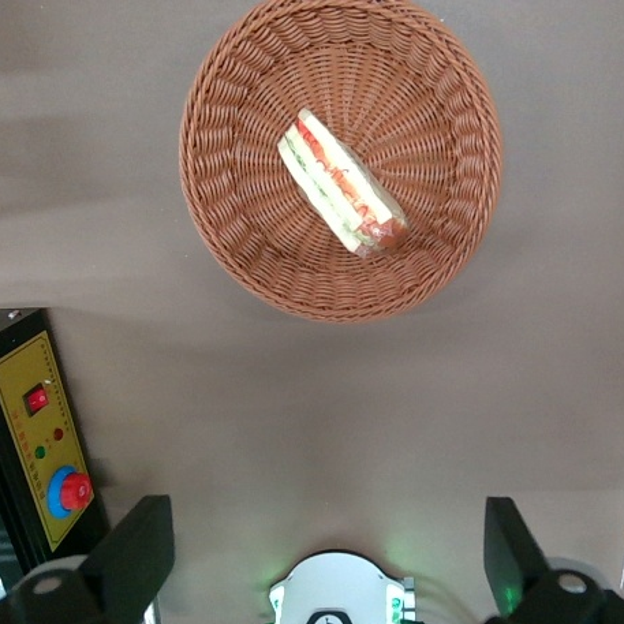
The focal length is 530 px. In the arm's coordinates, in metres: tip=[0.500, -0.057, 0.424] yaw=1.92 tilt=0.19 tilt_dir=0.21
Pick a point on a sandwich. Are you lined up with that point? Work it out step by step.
Sandwich: pixel (340, 185)
Going straight down, the gripper lands at: (368, 245)
Offset right in the picture ≈ -0.020 m
Offset up in the picture ≈ 0.070 m
Picture right, in the arm's axes = (cos(yaw), sin(yaw)) = (cos(1.92), sin(1.92)) = (-0.342, 0.940)
Picture up, in the arm's axes = (-sin(yaw), cos(yaw)) = (-0.940, -0.342)
Move = offset right * picture right + offset up * picture up = -0.020 * (-0.342, 0.940) + 0.070 * (-0.940, -0.342) = (-0.059, -0.043) m
Target = tip + move = (0.500, -0.057) + (-0.059, -0.043) = (0.441, -0.100) m
Length of the move = sqrt((-0.059)^2 + (-0.043)^2) = 0.073 m
Lined up (within 0.02 m)? 0.073 >= 0.02, so no
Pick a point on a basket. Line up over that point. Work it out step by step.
Basket: pixel (239, 205)
Going straight down, the gripper lands at: (368, 245)
Offset right in the picture ≈ -0.129 m
Offset up in the picture ≈ 0.044 m
Picture right, in the arm's axes = (cos(yaw), sin(yaw)) = (cos(1.92), sin(1.92)) = (-0.342, 0.940)
Picture up, in the arm's axes = (-sin(yaw), cos(yaw)) = (-0.940, -0.342)
Move = offset right * picture right + offset up * picture up = -0.129 * (-0.342, 0.940) + 0.044 * (-0.940, -0.342) = (0.003, -0.136) m
Target = tip + move = (0.500, -0.057) + (0.003, -0.136) = (0.503, -0.193) m
Length of the move = sqrt(0.003^2 + (-0.136)^2) = 0.136 m
Already lined up (within 0.02 m)? 0.136 >= 0.02, so no
